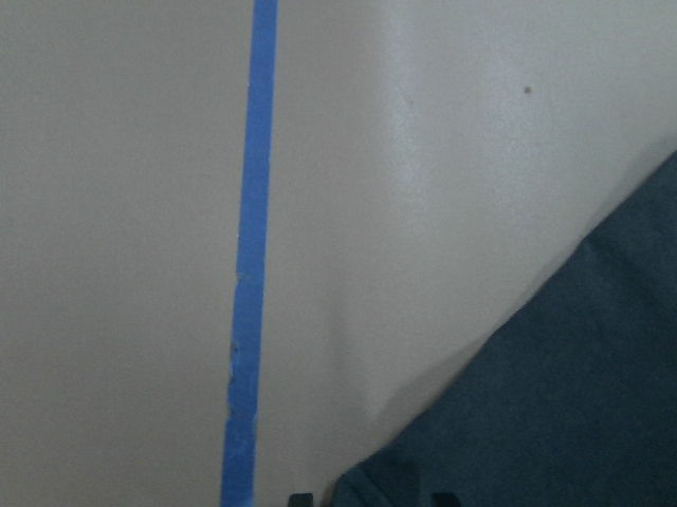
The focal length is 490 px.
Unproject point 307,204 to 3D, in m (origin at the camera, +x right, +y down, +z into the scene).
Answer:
(-0.012, -0.020, 0.187)

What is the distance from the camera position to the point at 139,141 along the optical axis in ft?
0.595

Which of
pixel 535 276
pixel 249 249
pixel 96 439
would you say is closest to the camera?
pixel 96 439

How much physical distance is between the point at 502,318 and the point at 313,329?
0.243 ft

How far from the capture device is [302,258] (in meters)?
0.181

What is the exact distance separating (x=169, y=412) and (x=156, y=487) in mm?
22

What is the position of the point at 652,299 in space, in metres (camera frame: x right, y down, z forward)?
(0.129, 0.018, 0.202)

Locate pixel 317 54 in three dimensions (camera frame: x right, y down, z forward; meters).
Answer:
(-0.009, -0.085, 0.207)

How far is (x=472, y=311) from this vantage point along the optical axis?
0.618ft

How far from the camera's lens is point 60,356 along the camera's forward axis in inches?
6.14

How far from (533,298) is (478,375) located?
0.040 meters

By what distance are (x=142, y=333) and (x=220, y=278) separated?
0.031m

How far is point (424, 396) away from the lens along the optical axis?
0.576 feet

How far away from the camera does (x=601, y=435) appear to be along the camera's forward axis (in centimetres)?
18.2

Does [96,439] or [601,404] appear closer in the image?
[96,439]

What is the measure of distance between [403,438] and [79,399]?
0.346 ft

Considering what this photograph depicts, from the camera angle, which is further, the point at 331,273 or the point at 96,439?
the point at 331,273

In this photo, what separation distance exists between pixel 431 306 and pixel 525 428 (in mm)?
55

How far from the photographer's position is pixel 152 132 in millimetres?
183

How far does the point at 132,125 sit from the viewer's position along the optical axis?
7.19 inches

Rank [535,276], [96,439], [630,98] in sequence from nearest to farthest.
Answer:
1. [96,439]
2. [535,276]
3. [630,98]

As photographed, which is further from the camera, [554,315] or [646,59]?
[646,59]

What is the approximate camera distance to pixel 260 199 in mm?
184
